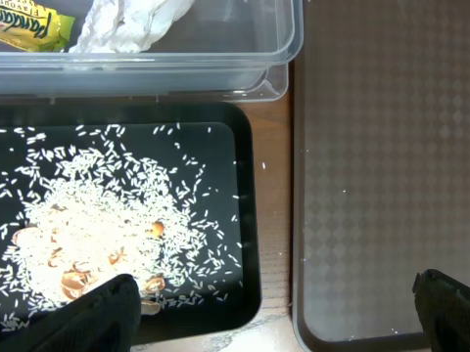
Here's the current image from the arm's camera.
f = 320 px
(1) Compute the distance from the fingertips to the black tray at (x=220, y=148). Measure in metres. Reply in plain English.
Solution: roughly 0.214 m
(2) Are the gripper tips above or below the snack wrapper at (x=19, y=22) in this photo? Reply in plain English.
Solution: In the photo, the gripper tips are below the snack wrapper at (x=19, y=22).
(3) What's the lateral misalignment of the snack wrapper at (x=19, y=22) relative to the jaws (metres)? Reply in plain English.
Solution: Looks like 0.197 m left.
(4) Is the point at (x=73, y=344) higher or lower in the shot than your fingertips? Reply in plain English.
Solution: In the shot, the point at (x=73, y=344) appears lower than the fingertips.
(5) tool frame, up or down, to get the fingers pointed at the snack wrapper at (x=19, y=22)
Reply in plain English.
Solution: Go up.
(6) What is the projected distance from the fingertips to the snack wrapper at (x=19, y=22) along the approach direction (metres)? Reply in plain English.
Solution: Approx. 0.200 m.
